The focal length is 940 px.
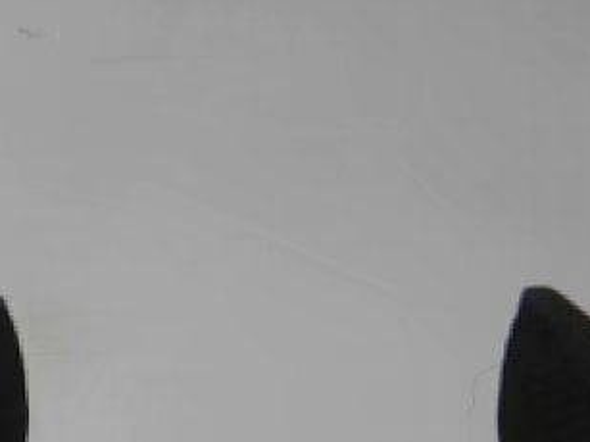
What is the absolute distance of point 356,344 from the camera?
355mm

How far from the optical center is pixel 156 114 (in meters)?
0.415

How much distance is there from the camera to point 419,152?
16.08 inches

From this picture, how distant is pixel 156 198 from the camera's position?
1.274 feet

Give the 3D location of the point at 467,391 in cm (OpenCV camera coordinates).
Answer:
(6.3, 6.1, 34.7)

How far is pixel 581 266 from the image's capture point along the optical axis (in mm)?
380

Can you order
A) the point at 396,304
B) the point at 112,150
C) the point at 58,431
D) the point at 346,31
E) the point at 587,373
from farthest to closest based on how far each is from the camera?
the point at 346,31 > the point at 112,150 > the point at 396,304 > the point at 58,431 > the point at 587,373

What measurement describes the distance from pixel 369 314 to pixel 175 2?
0.626 feet

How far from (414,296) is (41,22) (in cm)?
22.1

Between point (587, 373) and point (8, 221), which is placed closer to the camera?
point (587, 373)

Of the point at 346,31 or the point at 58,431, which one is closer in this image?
the point at 58,431

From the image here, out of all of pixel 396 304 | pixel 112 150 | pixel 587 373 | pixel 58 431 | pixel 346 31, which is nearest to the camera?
pixel 587 373

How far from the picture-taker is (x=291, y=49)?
441mm

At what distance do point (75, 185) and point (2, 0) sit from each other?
12.1 cm

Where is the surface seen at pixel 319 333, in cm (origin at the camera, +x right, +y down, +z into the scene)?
(0.9, 4.2, 35.7)

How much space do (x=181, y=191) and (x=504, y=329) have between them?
0.141 metres

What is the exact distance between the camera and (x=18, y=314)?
356 millimetres

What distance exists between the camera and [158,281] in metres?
0.367

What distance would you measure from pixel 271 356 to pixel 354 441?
43 mm

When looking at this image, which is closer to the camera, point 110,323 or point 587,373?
point 587,373

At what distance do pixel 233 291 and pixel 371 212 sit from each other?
6.8 centimetres

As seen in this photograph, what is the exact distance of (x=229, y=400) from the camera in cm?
34.0

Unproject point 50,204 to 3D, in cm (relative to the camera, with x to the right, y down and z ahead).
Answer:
(-10.0, -0.7, 38.5)
